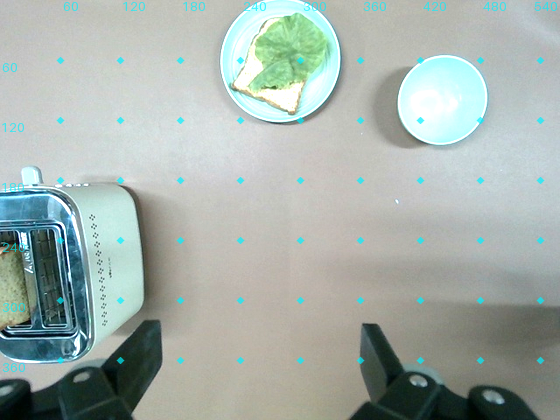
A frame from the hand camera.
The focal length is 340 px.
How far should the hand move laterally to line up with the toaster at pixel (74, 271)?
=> The left/right displacement of the toaster at pixel (74, 271) relative to the tool tip is 278 millimeters left.
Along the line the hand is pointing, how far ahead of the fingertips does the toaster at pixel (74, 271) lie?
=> Only counting the approach direction, the toaster at pixel (74, 271) is forward of the fingertip plane by 298 millimeters.
